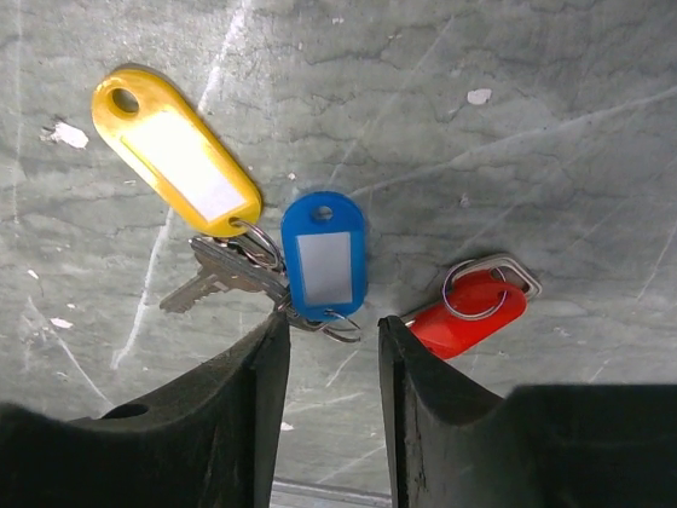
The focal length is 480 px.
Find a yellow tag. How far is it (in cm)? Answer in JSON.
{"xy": [177, 157], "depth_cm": 11.5}
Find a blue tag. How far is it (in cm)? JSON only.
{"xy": [324, 257], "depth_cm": 13.4}
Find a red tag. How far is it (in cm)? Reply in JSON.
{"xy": [470, 315], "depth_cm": 13.9}
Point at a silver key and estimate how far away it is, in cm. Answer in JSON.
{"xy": [215, 278], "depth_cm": 15.0}
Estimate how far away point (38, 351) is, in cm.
20.1
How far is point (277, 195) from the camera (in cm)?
12.4
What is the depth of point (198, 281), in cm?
15.1
